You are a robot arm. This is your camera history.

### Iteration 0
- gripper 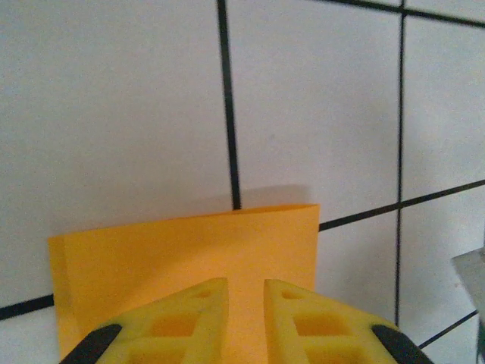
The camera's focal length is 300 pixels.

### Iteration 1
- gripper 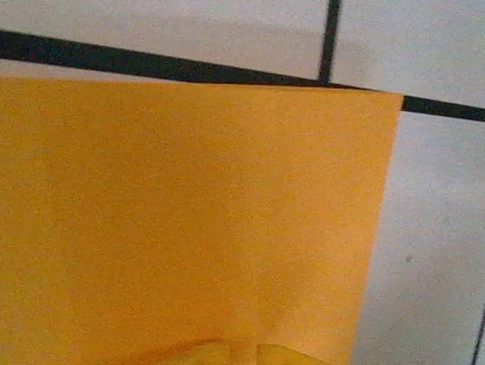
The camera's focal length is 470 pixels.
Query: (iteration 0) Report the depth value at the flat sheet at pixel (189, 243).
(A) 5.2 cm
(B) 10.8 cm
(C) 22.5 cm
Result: (B) 10.8 cm

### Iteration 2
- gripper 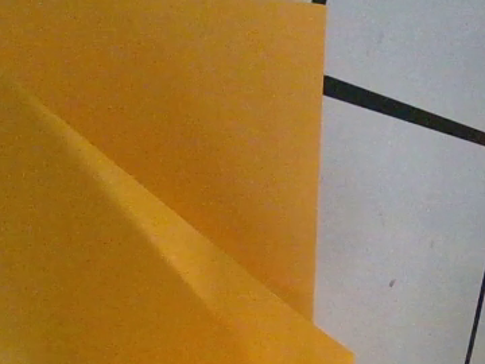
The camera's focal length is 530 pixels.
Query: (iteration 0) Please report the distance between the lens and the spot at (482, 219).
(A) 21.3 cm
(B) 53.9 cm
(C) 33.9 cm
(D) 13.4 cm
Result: (A) 21.3 cm

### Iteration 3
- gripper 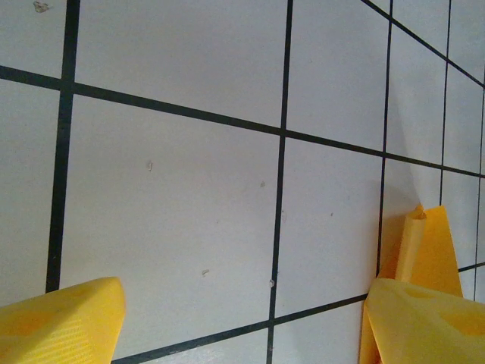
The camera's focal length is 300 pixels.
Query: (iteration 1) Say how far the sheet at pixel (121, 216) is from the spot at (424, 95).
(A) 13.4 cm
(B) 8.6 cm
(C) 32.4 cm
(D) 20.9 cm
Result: (B) 8.6 cm
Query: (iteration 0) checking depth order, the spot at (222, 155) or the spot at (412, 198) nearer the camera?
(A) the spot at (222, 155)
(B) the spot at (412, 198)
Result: (A) the spot at (222, 155)
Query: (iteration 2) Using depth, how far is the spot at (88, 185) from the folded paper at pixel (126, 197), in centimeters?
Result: 0.5 cm
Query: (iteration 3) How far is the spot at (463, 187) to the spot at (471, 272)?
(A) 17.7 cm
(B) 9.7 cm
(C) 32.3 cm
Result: (B) 9.7 cm
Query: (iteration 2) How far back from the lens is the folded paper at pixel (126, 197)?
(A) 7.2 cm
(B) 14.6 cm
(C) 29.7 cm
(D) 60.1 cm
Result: (A) 7.2 cm
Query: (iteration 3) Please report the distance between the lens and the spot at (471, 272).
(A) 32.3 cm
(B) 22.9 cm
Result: (A) 32.3 cm
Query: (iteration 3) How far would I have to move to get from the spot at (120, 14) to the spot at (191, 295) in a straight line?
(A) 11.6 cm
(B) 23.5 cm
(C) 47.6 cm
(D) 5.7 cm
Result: (A) 11.6 cm
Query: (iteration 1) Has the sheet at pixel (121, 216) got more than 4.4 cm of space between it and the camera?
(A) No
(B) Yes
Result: (B) Yes
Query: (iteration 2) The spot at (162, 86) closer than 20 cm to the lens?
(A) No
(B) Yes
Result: (B) Yes
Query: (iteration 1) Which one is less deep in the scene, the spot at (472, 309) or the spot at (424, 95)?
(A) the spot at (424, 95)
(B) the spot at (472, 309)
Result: (A) the spot at (424, 95)
